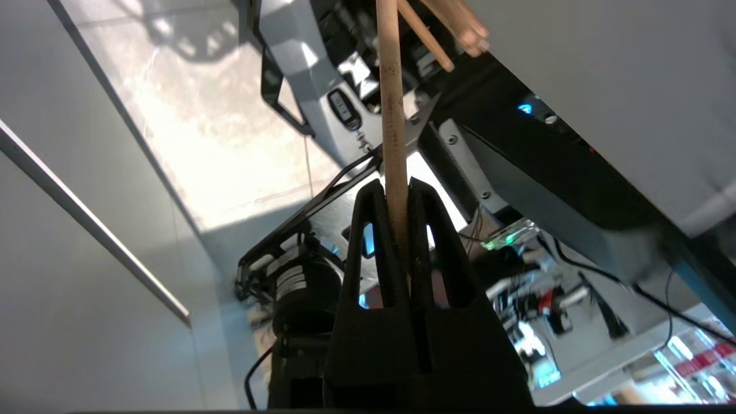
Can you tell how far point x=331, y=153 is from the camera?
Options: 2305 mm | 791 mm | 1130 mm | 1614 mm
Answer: 791 mm
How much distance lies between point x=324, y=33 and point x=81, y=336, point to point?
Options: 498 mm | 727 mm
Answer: 498 mm
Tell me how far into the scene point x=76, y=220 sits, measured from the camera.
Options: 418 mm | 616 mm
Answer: 418 mm
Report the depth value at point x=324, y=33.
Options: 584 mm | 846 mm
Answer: 584 mm
